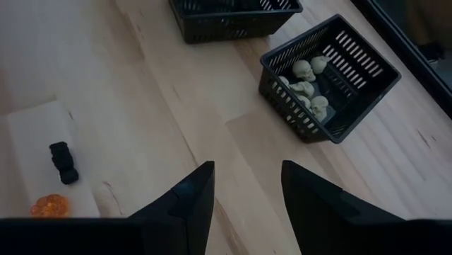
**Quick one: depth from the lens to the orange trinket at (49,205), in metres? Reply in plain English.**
The distance between the lens and the orange trinket at (49,205) is 0.178 metres.

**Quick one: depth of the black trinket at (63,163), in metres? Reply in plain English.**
The distance between the lens and the black trinket at (63,163) is 0.189 metres.

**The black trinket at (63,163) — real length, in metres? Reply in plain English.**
Taking its longest dimension, the black trinket at (63,163) measures about 0.036 metres.

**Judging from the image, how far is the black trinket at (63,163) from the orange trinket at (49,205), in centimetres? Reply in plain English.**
Measured point to point, the black trinket at (63,163) and the orange trinket at (49,205) are 3.4 centimetres apart.

